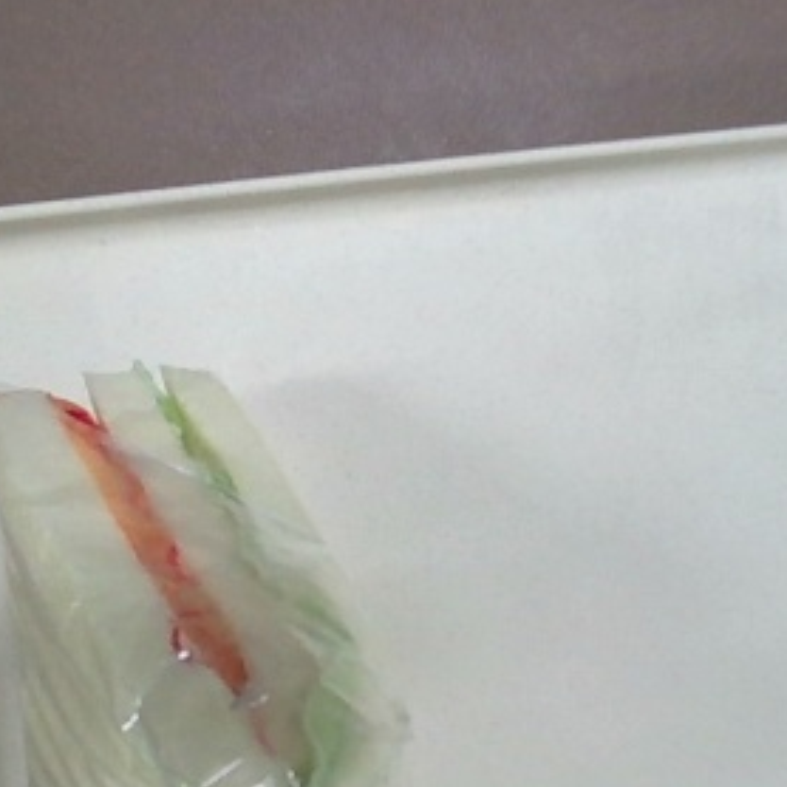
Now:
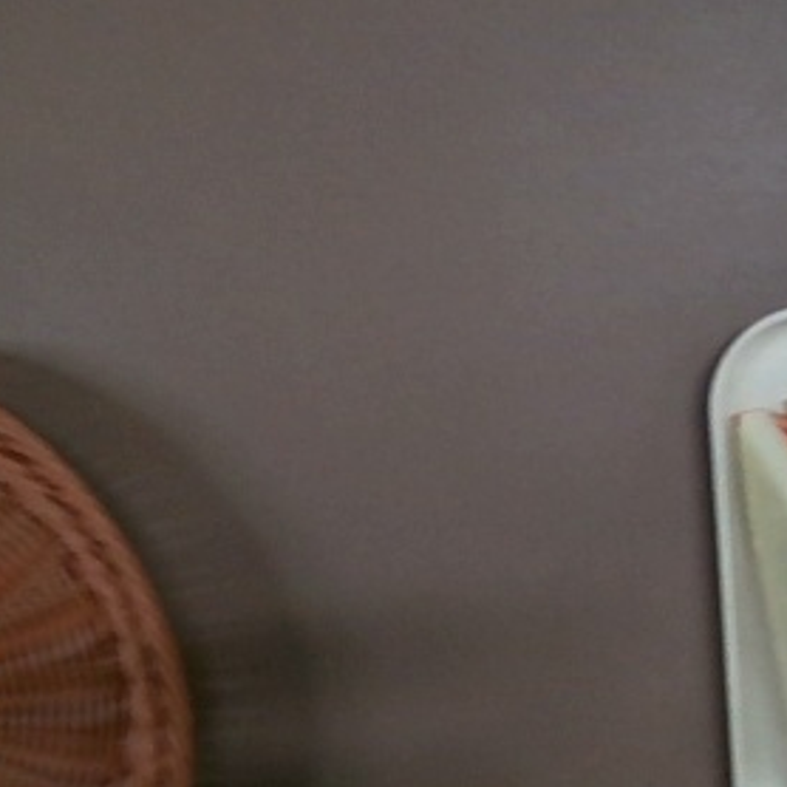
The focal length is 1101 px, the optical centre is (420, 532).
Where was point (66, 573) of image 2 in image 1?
out of view
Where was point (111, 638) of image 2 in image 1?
out of view
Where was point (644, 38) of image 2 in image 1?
out of view
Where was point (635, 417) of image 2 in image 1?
out of view
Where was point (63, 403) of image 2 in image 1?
out of view
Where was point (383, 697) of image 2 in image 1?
out of view
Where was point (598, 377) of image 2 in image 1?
out of view
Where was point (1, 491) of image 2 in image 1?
out of view
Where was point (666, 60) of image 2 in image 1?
out of view
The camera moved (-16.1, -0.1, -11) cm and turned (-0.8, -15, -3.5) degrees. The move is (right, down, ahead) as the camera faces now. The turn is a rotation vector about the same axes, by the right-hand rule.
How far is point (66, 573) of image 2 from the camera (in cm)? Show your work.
Match in image 1: out of view, so can't triangulate
Depth by eye ≈ 42.2 cm
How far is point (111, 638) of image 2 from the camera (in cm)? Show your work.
Match in image 1: out of view, so can't triangulate
Depth by eye ≈ 42.3 cm
